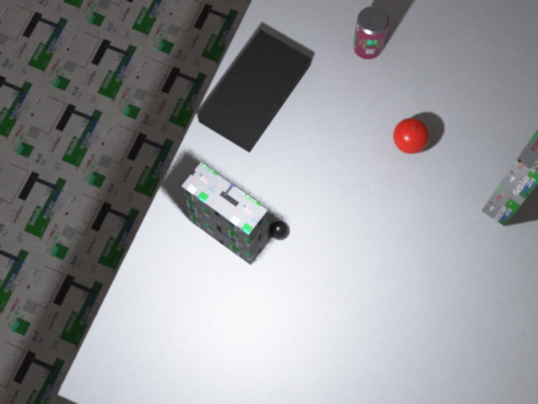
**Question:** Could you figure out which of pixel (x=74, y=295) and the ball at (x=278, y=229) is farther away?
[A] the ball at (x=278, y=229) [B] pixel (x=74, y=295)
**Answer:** B

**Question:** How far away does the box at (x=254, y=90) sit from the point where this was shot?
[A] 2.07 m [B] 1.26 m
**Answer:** A

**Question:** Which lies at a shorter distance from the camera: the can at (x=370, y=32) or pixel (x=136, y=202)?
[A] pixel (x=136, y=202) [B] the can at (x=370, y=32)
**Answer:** B

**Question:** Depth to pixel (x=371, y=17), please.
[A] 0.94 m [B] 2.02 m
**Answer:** B

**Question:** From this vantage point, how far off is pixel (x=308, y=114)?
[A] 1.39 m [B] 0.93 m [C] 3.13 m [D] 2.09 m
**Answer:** D

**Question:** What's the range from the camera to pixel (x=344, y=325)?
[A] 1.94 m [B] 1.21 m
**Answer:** A

